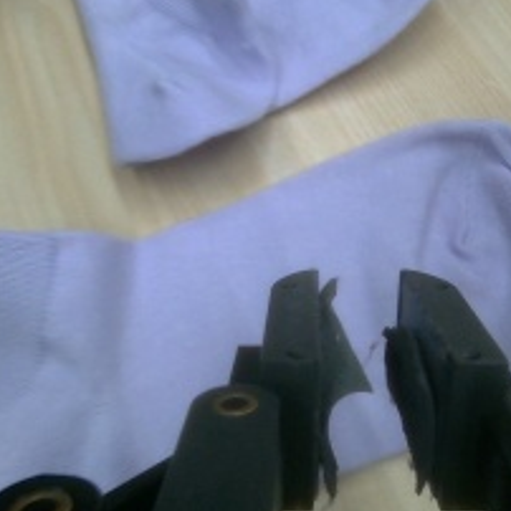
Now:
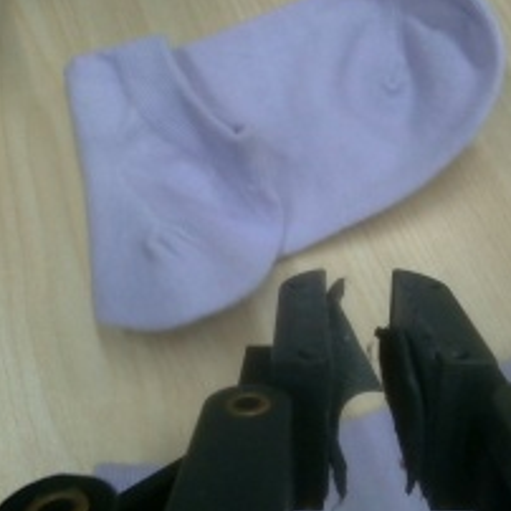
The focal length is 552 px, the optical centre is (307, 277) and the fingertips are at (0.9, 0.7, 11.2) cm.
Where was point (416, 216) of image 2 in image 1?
[390, 70]
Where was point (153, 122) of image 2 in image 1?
[152, 0]
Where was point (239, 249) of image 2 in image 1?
[236, 93]
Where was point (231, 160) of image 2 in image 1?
[225, 21]
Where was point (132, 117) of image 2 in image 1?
out of view
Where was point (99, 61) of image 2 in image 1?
out of view
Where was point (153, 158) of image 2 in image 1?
[155, 31]
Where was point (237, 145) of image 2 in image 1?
[230, 1]
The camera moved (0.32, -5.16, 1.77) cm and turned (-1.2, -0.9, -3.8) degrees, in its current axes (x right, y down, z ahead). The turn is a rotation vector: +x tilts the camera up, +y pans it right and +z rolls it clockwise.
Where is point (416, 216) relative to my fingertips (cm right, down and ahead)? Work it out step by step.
Same point in image 1: (390, 70)
Lens distortion: small
With the camera's turn undone = (390, 70) rotated by (1.2, 0.9, 3.8) degrees = (414, 62)
Disparity in y = 62 - 216 = -154 px
Pixels from centre = 62 - 277 = -215 px
Depth = (focal length * move down - pixels from centre * move ahead) / disparity = (552 * (-5.16) - (-215) * 1.77) / (-154) = (-2848.32 - (-380.55)) / (-154) = -2467.77 / (-154) = 16.0 cm
Right of the camera = (x - centre x) * depth / focal length = (416 - 307) * 16.0 / 552 = 3.2 cm
Down from the camera = (y - centre y) * depth / focal length = (216 - 277) * 16.0 / 552 = -1.8 cm
Offset = (right, down, depth) - fingertips = (3.2, -1.8, 16.0) - (0.9, 0.7, 11.2) = (2.3, -2.5, 4.8) cm
Between the fingers? no
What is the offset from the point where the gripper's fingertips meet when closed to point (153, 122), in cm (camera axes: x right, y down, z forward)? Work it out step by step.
Same point in image 1: (152, 0)
Lens distortion: small
With the camera's turn undone = (152, 0) rotated by (1.2, 0.9, 3.8) degrees = (179, -23)
Disparity in y = -23 - 122 = -145 px
Pixels from centre = -23 - 277 = -300 px
Depth = (focal length * move down - pixels from centre * move ahead) / disparity = (552 * (-5.16) - (-300) * 1.77) / (-145) = (-2848.32 - (-531)) / (-145) = -2317.32 / (-145) = 16.0 cm
Right of the camera = (x - centre x) * depth / focal length = (153 - 307) * 16.0 / 552 = -4.5 cm
Down from the camera = (y - centre y) * depth / focal length = (122 - 277) * 16.0 / 552 = -4.5 cm
Offset = (right, down, depth) - fingertips = (-4.5, -4.5, 16.0) - (0.9, 0.7, 11.2) = (-5.4, -5.2, 4.8) cm
Between the fingers? no
